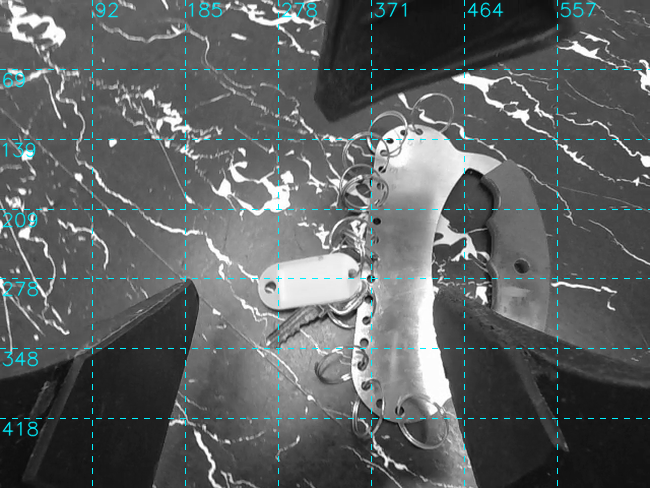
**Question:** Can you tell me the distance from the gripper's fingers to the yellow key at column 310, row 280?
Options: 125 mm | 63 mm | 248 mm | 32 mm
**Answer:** 32 mm

